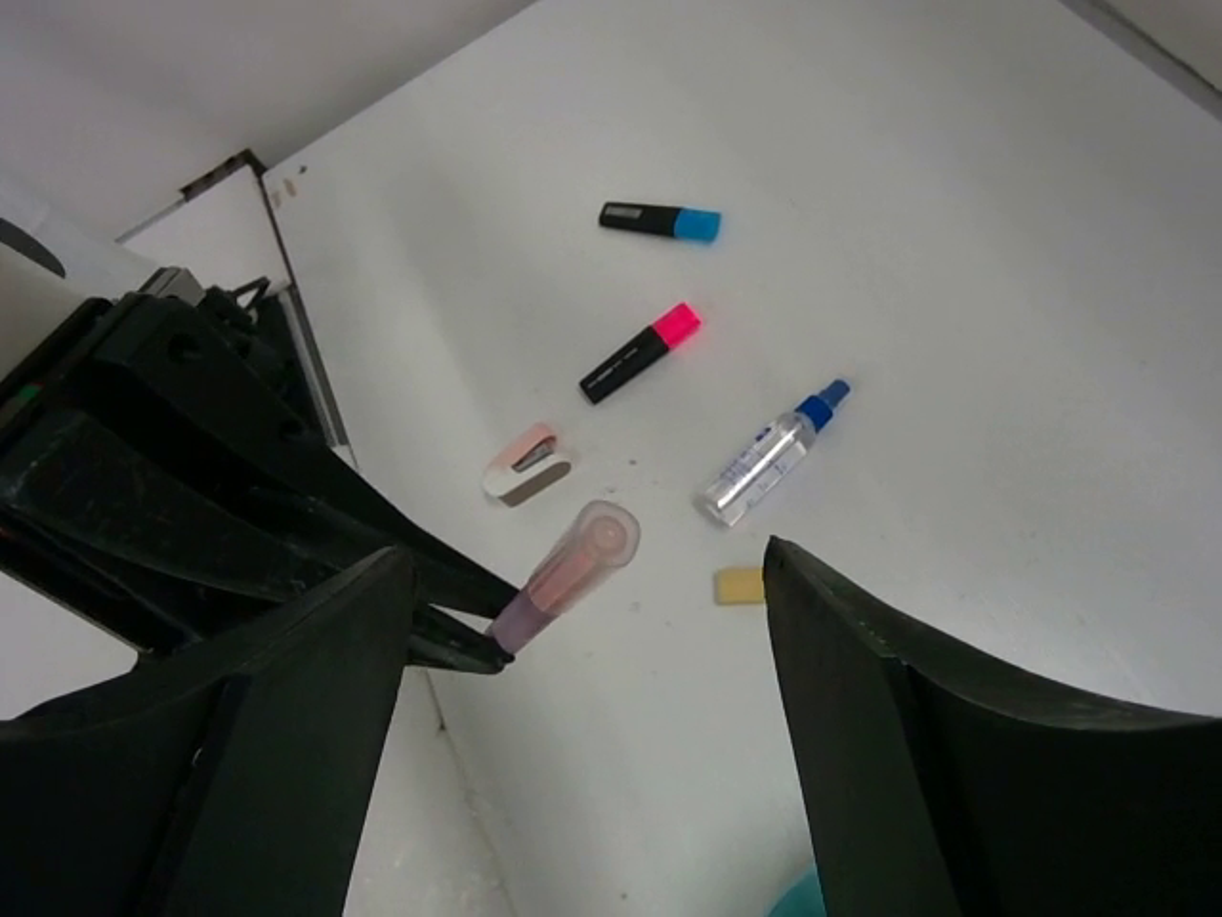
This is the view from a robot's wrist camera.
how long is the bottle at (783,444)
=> My estimate is 5.2in.
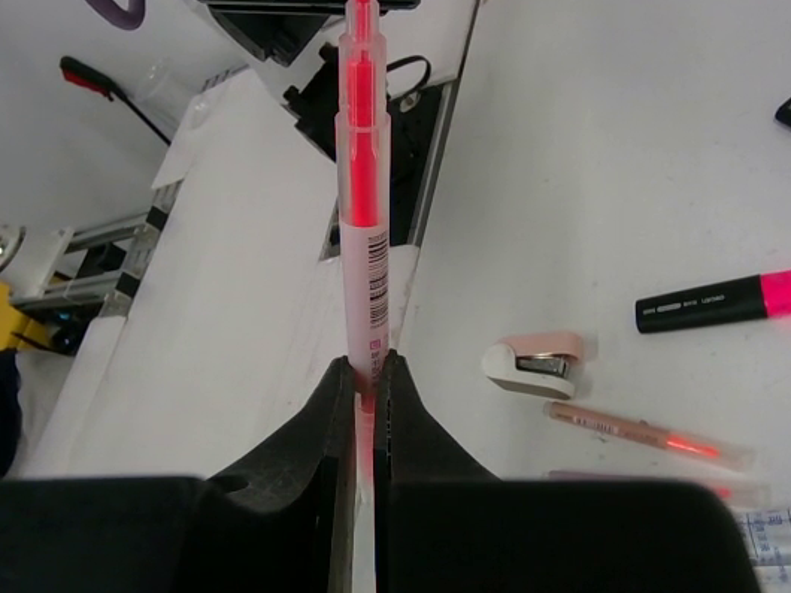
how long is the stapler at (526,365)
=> My estimate is 2.4in.
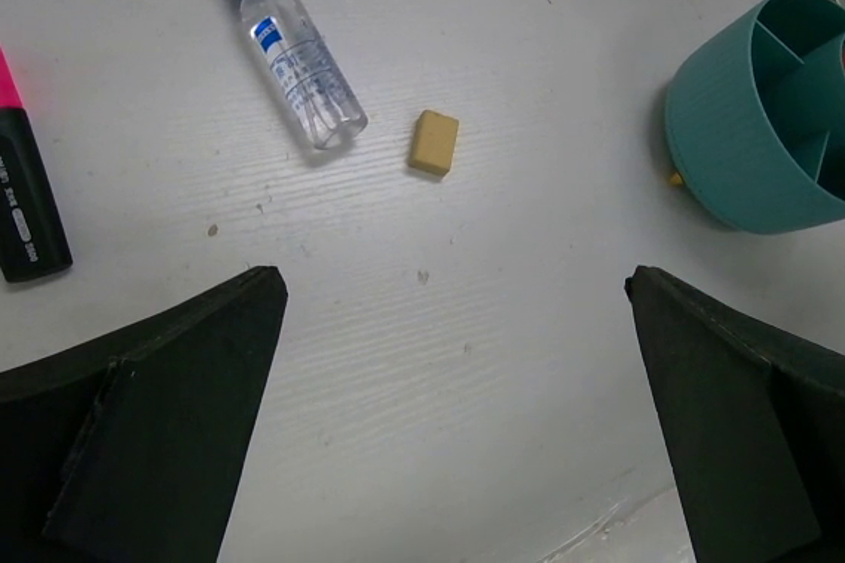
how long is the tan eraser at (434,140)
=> My estimate is 1.3in.
